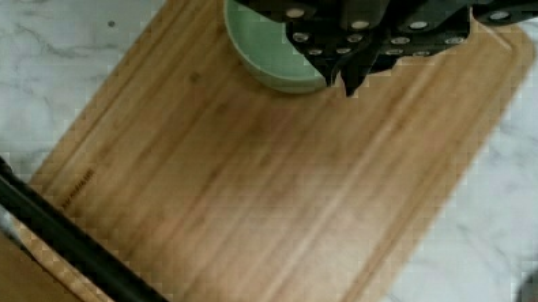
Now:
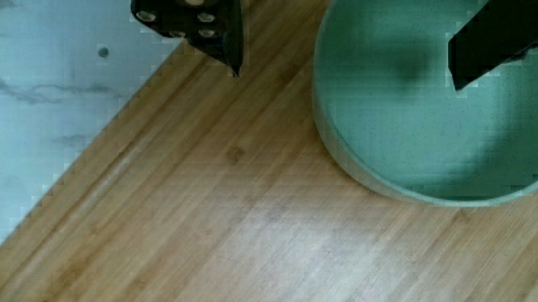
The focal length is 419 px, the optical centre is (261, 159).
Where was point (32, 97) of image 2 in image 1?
[69, 54]
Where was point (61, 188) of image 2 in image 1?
[93, 103]
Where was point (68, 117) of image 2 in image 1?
[93, 65]
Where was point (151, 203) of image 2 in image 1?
[146, 108]
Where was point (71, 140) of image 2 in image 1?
[95, 79]
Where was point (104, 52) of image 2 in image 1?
[111, 23]
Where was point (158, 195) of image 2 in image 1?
[150, 103]
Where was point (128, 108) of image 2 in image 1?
[129, 54]
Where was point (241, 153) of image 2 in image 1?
[198, 76]
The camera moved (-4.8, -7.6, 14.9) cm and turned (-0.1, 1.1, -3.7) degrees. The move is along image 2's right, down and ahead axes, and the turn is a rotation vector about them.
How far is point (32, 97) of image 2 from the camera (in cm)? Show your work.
In image 1: (69, 54)
Lens distortion: small
Without the rotation = (69, 54) rotated by (0.1, -1.1, 3.7) degrees = (66, 40)
Parallax in y = 40 - 97 = -57 px
Pixels from centre = 40 - 159 = -119 px
Depth = (focal length * move down - pixels from centre * move ahead) / parallax = (419 * (-7.6) - (-119) * 14.9) / (-57) = (-3184.4 - (-1773.1)) / (-57) = -1411.3 / (-57) = 24.8 cm
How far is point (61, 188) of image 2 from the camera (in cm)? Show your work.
In image 1: (93, 103)
Lens distortion: small
Without the rotation = (93, 103) rotated by (0.1, -1.1, 3.7) degrees = (88, 91)
Parallax in y = 91 - 188 = -97 px
Pixels from centre = 91 - 159 = -68 px
Depth = (focal length * move down - pixels from centre * move ahead) / parallax = (419 * (-7.6) - (-68) * 14.9) / (-97) = (-3184.4 - (-1013.2)) / (-97) = -2171.2 / (-97) = 22.4 cm
